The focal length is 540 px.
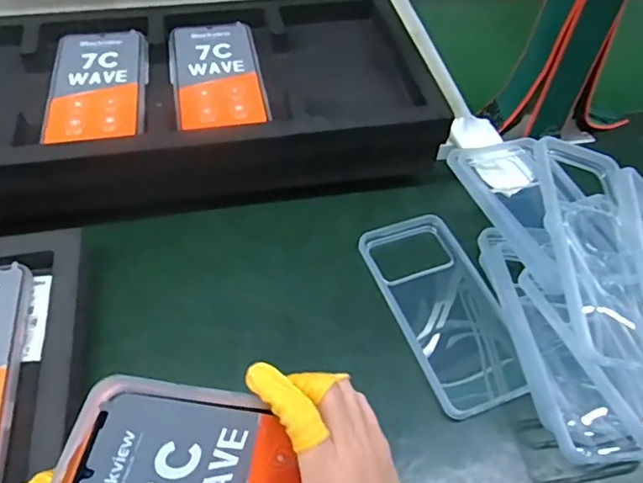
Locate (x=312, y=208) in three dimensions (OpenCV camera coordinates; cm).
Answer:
(-0.8, -3.1, 49.5)

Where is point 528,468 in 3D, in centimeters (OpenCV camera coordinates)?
(13.8, 15.1, 35.9)

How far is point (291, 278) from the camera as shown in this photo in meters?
0.449

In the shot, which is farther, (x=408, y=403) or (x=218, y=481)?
(x=408, y=403)

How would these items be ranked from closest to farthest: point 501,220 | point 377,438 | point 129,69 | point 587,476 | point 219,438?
point 219,438 < point 377,438 < point 587,476 < point 501,220 < point 129,69

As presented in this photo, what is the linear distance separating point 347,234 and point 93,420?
0.297 meters

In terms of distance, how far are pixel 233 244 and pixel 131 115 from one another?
0.137 meters

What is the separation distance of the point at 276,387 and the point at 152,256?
21.7cm

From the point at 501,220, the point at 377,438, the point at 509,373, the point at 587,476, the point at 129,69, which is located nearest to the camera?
the point at 377,438

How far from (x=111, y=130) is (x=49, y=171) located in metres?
0.059

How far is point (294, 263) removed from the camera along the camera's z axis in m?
0.461

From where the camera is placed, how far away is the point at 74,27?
1.718ft

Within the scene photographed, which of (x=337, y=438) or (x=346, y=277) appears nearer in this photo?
(x=337, y=438)

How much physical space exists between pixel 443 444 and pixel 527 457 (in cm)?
5.7

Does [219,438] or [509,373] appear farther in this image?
[509,373]

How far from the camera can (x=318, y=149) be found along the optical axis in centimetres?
44.8

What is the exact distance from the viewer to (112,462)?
22.9cm

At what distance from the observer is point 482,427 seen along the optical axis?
37.4 cm

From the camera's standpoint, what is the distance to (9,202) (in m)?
0.425

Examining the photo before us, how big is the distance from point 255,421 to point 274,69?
1.152ft

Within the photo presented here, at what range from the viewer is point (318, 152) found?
0.451 m

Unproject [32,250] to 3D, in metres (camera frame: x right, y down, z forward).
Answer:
(-0.222, 0.007, 0.413)

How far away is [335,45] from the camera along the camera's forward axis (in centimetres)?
53.9
